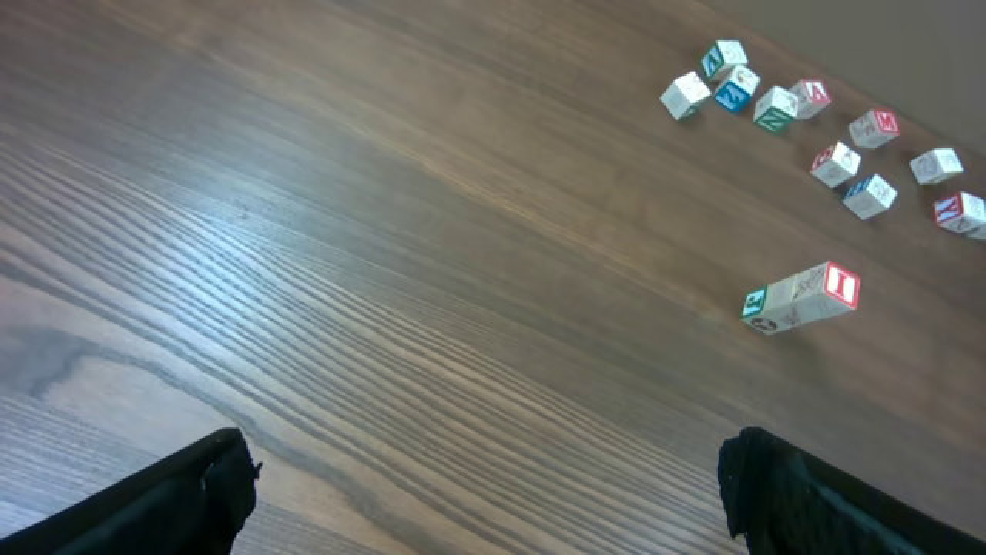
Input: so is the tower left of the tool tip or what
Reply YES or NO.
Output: NO
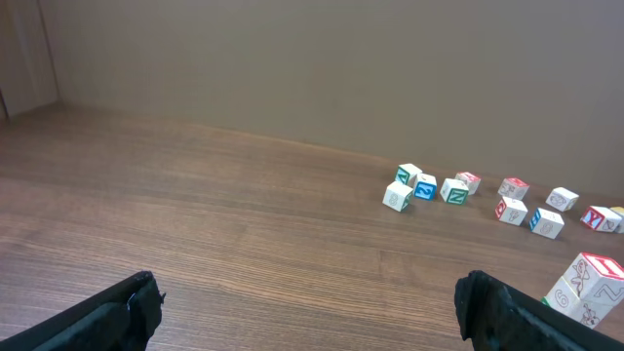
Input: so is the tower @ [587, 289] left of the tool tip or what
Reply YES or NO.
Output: NO
